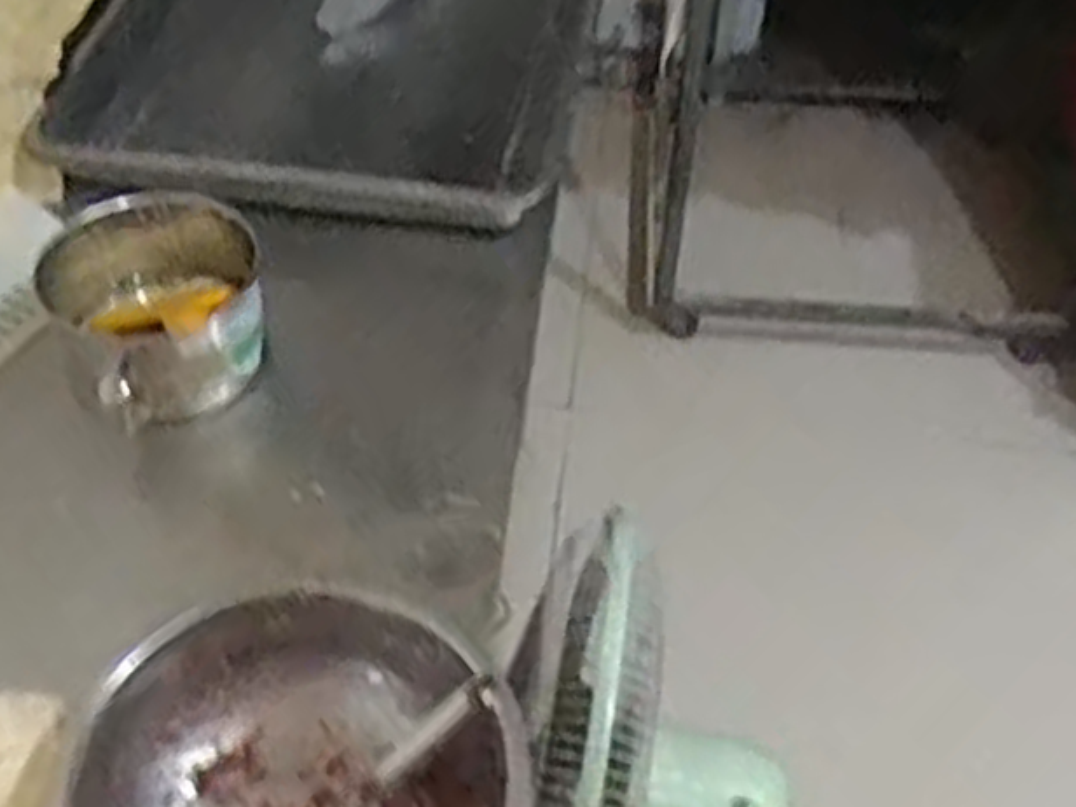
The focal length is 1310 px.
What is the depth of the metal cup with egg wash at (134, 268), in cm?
78.7
